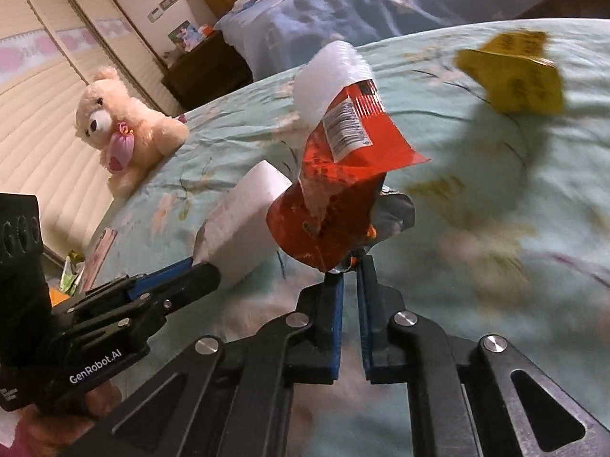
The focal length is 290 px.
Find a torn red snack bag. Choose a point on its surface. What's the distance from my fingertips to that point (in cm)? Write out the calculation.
Where the fingertips would meet: pixel (347, 267), depth ≈ 12.9 cm
Torn red snack bag: pixel (319, 219), depth ≈ 9.2 cm
Ahead = object depth - fingertip depth = 9.2 - 12.9 = -3.7 cm
Right of the fingertips ≈ -0.9 cm
Down from the fingertips ≈ -2.6 cm
Distance = √(ahead² + right² + down²) = √((-3.7)² + (-0.9)² + (-2.6)²) = 4.6 cm
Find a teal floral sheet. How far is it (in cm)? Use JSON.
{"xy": [539, 215], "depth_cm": 11.5}
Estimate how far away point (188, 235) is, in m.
0.240
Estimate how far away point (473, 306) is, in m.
0.107
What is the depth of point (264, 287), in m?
0.165
